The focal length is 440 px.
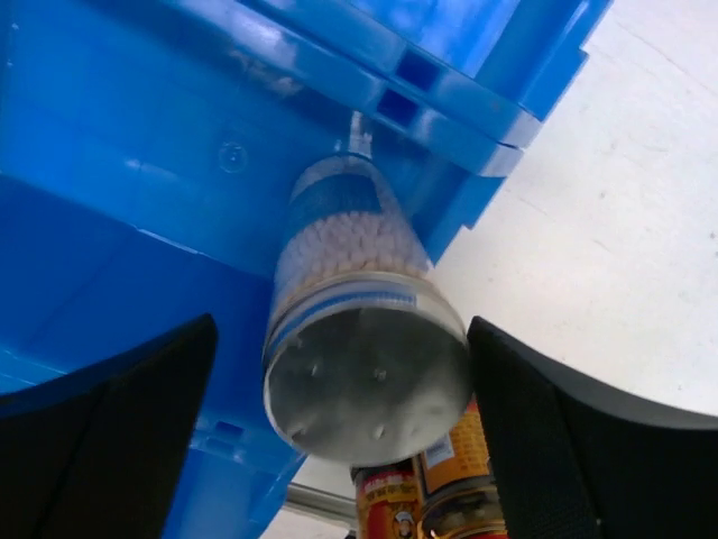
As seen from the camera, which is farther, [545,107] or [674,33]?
[674,33]

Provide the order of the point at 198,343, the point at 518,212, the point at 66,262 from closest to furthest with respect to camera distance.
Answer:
the point at 198,343 → the point at 66,262 → the point at 518,212

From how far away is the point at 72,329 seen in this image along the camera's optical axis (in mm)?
177

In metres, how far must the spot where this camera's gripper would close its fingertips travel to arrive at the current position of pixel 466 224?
0.085

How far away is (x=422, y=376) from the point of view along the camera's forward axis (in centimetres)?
11.3

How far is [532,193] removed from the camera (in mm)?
251

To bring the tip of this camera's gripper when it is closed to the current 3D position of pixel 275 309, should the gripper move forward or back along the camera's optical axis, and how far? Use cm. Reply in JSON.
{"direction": "back", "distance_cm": 2.8}

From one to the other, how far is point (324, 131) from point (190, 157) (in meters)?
0.073

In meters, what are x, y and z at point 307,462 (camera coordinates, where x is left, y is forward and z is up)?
(0.042, 0.359, -0.152)

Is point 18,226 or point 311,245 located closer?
point 311,245

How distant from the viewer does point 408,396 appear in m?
0.116

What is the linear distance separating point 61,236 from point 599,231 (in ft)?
0.981

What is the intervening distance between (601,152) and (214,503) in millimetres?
331

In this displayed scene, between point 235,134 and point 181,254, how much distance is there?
0.076 m

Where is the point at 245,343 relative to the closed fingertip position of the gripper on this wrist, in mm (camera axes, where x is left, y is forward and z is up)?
(51, 70, -17)

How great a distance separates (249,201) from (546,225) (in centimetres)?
17.4

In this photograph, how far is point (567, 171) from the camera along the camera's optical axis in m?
0.245

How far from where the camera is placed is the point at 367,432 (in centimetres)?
12.1

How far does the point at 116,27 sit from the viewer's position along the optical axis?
200 mm

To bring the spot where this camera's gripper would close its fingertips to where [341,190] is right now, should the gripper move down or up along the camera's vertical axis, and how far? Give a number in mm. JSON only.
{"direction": "up", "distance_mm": 50}

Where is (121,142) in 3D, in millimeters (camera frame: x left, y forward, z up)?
(123, 226, 70)

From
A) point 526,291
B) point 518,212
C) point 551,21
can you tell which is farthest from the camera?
point 526,291

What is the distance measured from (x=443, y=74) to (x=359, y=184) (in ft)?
0.234

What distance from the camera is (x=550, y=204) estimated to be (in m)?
0.255

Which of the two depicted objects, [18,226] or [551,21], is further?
[18,226]

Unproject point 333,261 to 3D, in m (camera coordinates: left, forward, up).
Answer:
(0.007, 0.124, 0.004)

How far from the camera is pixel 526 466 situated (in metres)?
0.097
